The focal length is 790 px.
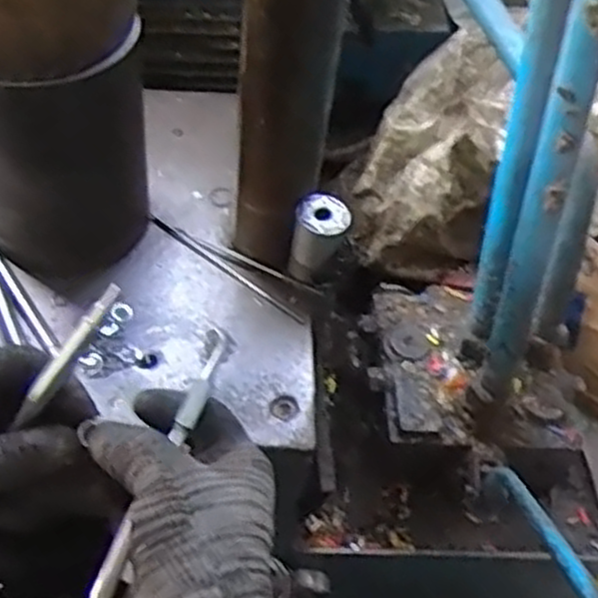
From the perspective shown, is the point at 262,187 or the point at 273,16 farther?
the point at 262,187

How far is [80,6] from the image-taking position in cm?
46.0

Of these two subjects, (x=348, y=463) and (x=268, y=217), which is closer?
(x=268, y=217)

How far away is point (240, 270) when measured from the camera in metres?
0.637

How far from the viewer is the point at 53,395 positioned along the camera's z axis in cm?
40.4

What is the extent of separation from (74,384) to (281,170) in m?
0.240

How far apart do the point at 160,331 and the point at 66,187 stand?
0.424 feet

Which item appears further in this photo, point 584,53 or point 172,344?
point 172,344

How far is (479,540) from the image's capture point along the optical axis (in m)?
0.693

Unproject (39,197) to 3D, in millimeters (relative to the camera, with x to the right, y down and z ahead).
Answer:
(-194, -76, 573)

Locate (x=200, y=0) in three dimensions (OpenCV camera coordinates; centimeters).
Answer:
(-10.8, -32.8, 83.8)

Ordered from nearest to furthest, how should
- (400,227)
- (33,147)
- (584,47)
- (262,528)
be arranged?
(262,528) → (584,47) → (33,147) → (400,227)

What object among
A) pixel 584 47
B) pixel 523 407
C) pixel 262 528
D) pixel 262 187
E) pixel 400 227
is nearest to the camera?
pixel 262 528

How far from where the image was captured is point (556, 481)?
28.61 inches

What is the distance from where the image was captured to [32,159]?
0.540 metres

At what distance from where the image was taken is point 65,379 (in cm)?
40.0

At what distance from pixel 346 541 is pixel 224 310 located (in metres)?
0.239

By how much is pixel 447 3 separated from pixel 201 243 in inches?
21.44

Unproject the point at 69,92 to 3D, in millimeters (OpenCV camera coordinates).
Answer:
(-148, -133, 490)

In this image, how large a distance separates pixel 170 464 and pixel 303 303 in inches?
10.54

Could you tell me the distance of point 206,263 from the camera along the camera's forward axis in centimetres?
62.7

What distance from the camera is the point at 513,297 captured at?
0.577 m

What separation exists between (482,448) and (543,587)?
185 millimetres
